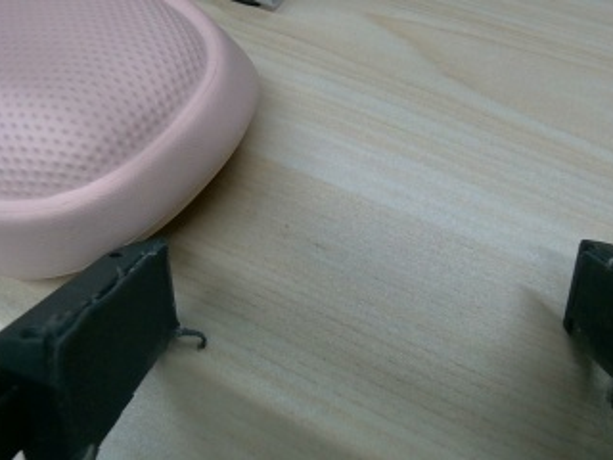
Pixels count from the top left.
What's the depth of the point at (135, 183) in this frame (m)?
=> roughly 0.085 meters
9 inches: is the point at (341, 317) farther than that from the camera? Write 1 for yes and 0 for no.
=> 0
